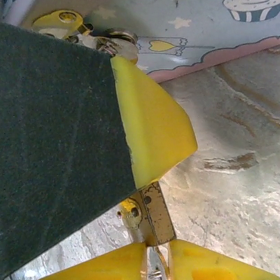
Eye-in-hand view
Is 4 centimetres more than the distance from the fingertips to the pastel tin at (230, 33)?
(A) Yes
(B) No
(B) No

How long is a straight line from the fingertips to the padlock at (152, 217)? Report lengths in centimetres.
1.6 centimetres

